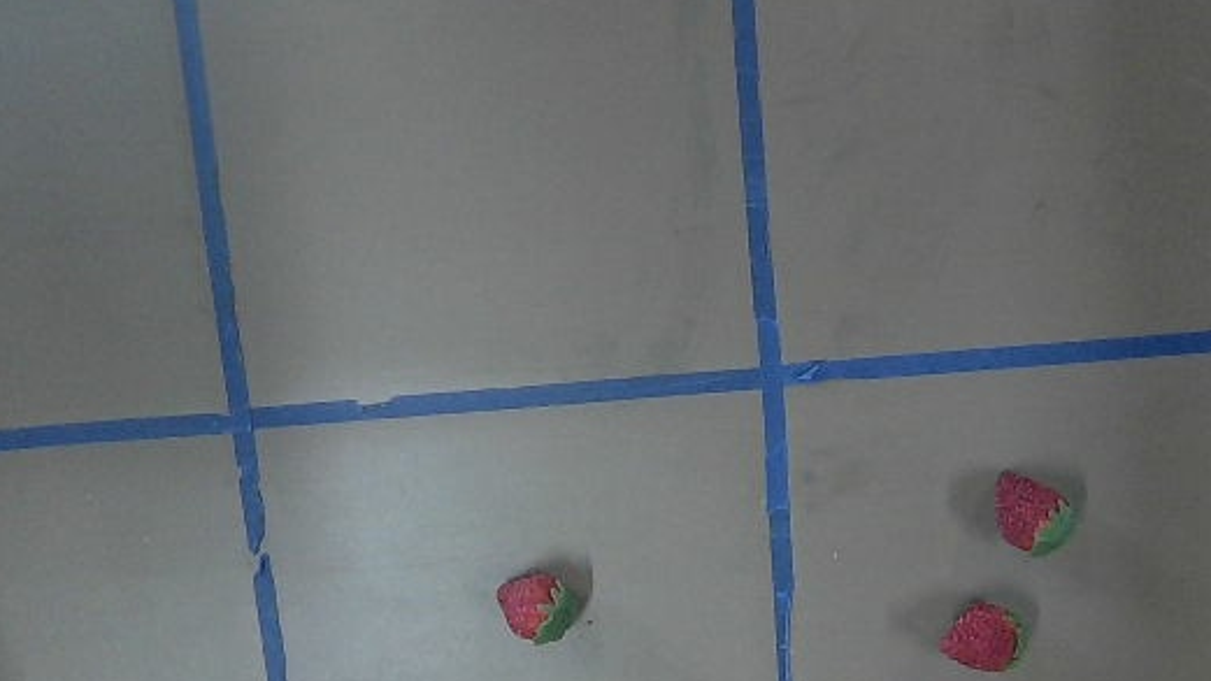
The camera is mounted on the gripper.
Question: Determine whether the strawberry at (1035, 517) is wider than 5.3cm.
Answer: No

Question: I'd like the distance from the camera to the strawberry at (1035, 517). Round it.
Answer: 47cm or so.

